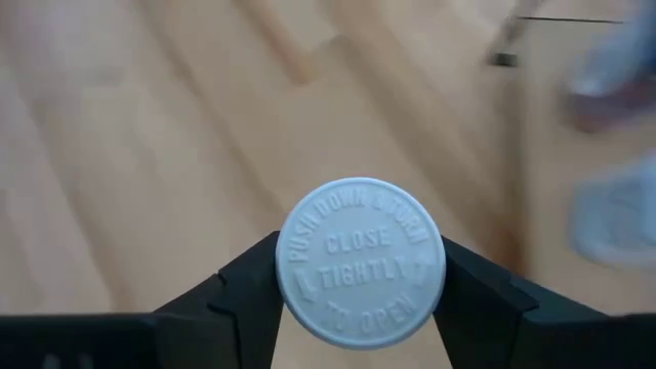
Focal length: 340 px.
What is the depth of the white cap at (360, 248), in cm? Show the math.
Actual size ≈ 4.4 cm
Endpoints: (360, 177), (360, 349)
Size in the image = 349 − 177 = 172 px
Depth = focal length × actual size / size in the image = 340 × 4.4 / 172 = 8.7 cm
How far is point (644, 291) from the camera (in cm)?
18.9
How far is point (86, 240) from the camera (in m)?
0.26
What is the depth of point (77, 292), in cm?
24.7
